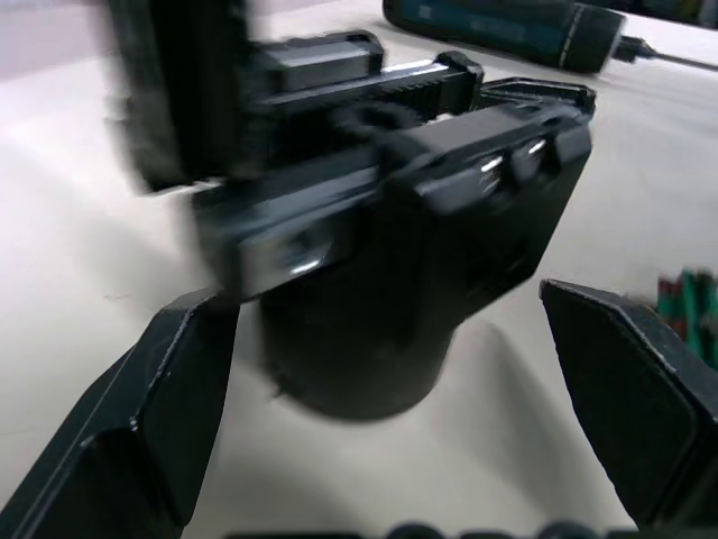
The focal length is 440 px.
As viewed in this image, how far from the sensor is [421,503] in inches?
3.24

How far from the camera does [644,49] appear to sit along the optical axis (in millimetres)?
299

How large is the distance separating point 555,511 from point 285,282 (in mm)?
68

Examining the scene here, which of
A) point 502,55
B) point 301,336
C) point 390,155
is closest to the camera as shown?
point 390,155

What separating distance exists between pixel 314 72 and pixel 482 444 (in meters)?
0.079

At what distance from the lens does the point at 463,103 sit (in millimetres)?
100

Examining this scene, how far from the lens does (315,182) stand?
6.1 cm

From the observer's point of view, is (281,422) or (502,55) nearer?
(281,422)

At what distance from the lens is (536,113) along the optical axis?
0.242 feet

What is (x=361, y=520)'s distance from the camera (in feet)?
0.259

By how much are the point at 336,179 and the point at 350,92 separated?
2.2 centimetres

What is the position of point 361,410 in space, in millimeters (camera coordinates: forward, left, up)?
(94, -1, -30)

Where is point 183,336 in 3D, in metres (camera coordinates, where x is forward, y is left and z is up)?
(0.069, 0.027, -0.010)

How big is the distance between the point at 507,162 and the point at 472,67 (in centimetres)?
4.1

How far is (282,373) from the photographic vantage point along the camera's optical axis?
0.326ft

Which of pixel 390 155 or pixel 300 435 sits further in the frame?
pixel 300 435

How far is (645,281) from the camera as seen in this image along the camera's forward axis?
0.431ft

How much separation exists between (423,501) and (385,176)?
6.0 centimetres

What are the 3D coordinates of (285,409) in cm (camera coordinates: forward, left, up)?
(9.6, 1.6, -3.0)

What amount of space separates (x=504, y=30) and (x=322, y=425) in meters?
0.310

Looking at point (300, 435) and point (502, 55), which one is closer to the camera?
point (300, 435)

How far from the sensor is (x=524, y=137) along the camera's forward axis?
0.068 m

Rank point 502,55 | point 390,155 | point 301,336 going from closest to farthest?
point 390,155 < point 301,336 < point 502,55
